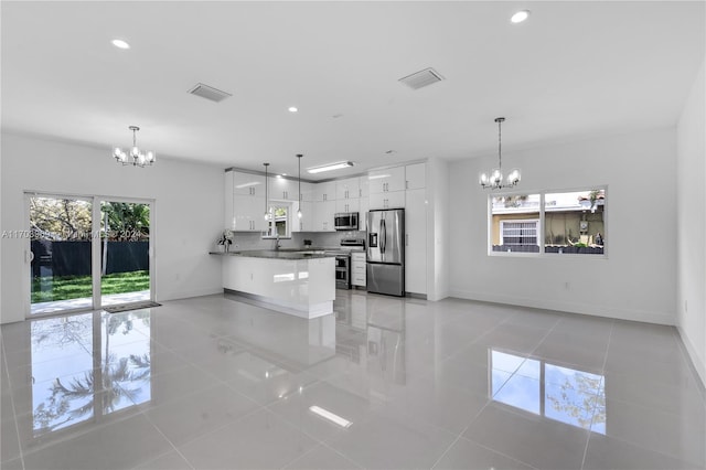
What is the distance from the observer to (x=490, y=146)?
575 cm

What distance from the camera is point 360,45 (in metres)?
2.68

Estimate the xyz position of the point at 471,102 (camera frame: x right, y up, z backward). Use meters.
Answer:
(1.36, 1.53, -3.83)

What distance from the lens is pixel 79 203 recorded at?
19.2 ft

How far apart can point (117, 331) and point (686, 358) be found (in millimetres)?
6876

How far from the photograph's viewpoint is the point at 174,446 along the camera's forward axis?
6.84ft

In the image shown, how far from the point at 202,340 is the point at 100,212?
12.0ft

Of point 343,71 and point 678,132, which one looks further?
point 678,132

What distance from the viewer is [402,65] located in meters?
3.00

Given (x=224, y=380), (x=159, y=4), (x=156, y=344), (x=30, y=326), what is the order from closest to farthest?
(x=159, y=4) < (x=224, y=380) < (x=156, y=344) < (x=30, y=326)

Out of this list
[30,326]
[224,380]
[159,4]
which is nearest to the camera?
[159,4]

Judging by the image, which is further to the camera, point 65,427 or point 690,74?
point 690,74

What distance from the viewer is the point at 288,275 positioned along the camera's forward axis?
5.58m

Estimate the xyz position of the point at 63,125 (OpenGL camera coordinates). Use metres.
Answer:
(-3.95, 1.50, -4.55)

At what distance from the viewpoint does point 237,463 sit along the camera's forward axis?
1.91 m

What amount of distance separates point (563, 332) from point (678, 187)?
8.33ft

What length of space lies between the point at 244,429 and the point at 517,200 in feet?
19.5

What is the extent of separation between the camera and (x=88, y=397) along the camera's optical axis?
272cm

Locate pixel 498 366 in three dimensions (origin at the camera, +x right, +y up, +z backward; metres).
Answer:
(1.45, -1.32, -3.34)

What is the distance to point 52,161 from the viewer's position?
5.40m

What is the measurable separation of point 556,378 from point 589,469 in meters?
1.29

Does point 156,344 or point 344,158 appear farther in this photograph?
point 344,158

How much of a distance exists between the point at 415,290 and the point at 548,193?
3035 mm
